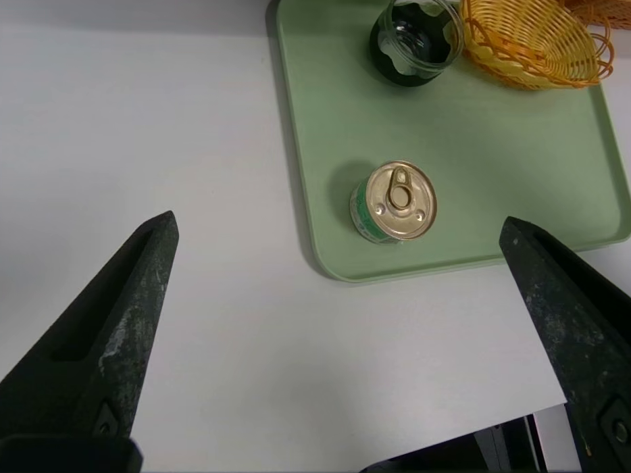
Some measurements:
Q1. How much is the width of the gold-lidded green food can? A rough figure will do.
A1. 7 cm

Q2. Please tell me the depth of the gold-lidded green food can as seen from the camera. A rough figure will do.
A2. 35 cm

